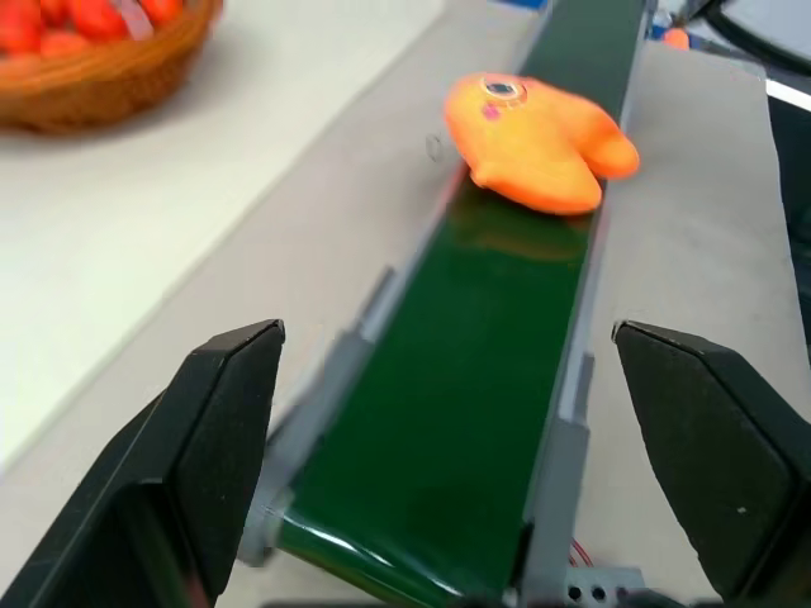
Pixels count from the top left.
(1) Ignore everything else; how wide is the toy at (540, 141) in inches?
Solution: About 4.2 inches.
(2) If I'm looking through this camera, how far away is the belt at (470, 381) in inches?
Solution: About 7.6 inches.
